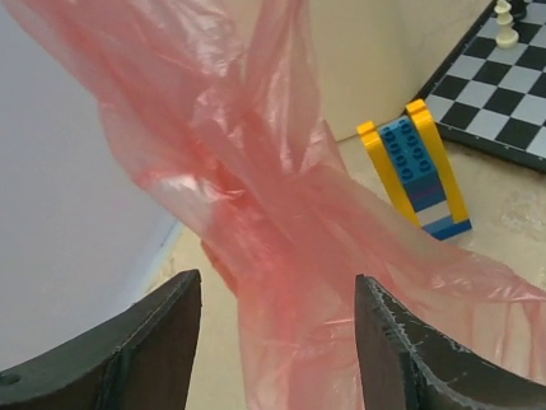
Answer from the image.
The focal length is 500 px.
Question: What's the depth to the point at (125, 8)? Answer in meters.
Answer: 0.171 m.

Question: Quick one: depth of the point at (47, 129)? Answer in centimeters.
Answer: 58.7 cm.

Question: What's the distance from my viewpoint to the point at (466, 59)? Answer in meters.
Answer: 0.611 m.

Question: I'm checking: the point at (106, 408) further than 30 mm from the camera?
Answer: Yes.

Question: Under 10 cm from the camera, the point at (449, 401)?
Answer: Yes.

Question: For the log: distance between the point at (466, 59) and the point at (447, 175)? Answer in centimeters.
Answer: 23.1 cm.

